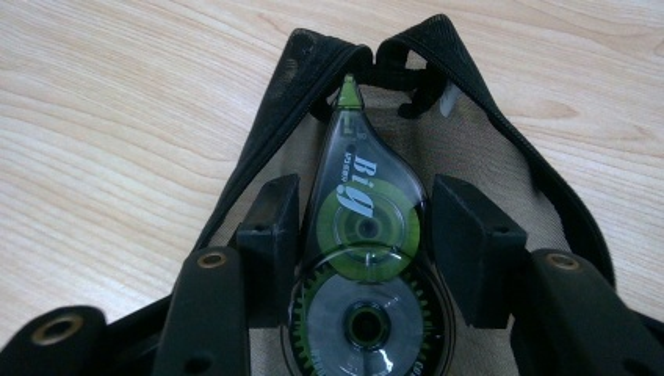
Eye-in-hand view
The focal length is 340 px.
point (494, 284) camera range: 2.9 inches
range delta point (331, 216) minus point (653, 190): -2.7 inches
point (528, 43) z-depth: 7.6 inches
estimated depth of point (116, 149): 7.4 inches
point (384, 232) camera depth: 3.7 inches
